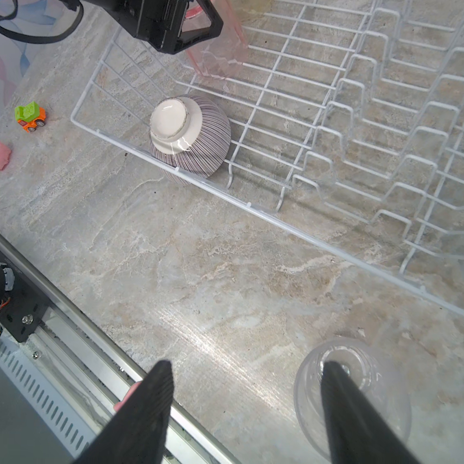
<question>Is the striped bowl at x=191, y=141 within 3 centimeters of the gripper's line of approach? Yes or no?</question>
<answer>no</answer>
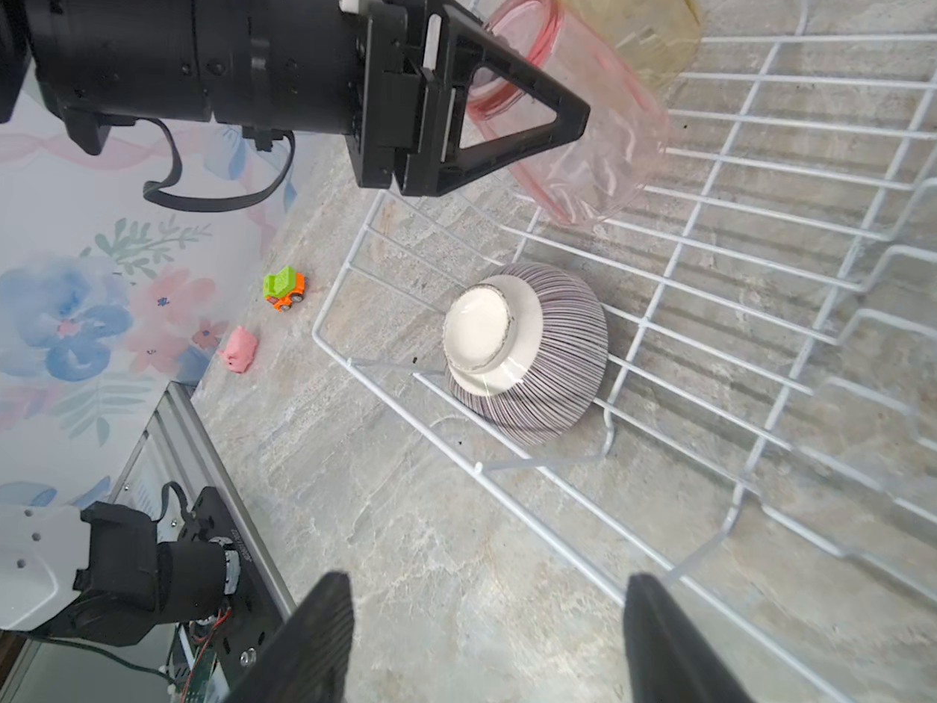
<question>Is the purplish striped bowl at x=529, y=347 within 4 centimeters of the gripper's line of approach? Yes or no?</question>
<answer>no</answer>
